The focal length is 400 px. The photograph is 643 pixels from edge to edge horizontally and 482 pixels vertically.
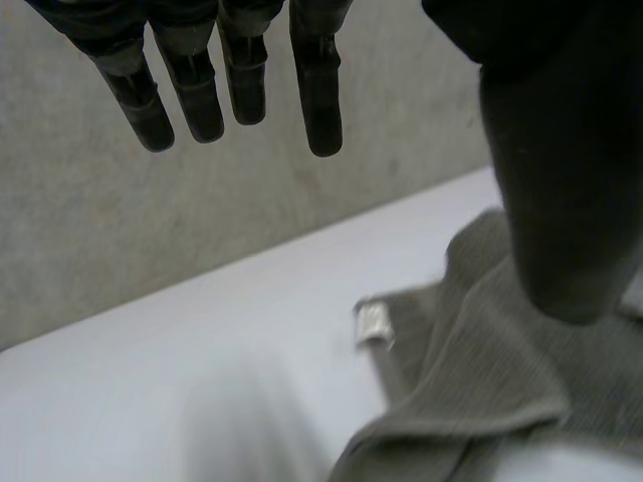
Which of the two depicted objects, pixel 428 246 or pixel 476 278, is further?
pixel 428 246

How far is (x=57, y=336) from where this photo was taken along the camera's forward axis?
1.986 feet

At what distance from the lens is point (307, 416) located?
1.235 ft

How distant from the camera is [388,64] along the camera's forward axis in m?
0.720

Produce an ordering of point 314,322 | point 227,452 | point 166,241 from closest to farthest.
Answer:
1. point 227,452
2. point 314,322
3. point 166,241

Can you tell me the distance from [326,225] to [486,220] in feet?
1.310

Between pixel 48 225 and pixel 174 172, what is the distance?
20.1 centimetres

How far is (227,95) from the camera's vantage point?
2.073 ft

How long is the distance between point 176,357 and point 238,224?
276 mm

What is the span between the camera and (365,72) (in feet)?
2.322

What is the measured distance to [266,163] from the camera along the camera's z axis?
68.7cm

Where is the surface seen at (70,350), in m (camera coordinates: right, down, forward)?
(-0.358, 0.152, 0.555)

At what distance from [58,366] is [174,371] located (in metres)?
0.190

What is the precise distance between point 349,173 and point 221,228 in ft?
0.844

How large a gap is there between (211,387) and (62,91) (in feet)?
1.528

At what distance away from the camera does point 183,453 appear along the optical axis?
0.362 meters

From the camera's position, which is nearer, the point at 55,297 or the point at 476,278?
the point at 476,278

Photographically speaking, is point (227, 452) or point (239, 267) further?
point (239, 267)

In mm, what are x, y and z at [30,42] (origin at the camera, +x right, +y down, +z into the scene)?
(-394, -273, 529)

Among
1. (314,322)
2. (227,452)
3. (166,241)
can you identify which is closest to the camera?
(227,452)

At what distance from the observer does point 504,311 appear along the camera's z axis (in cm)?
32.0

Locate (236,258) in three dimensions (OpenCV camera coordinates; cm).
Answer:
(-15.4, 2.6, 70.8)

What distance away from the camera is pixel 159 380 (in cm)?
45.5
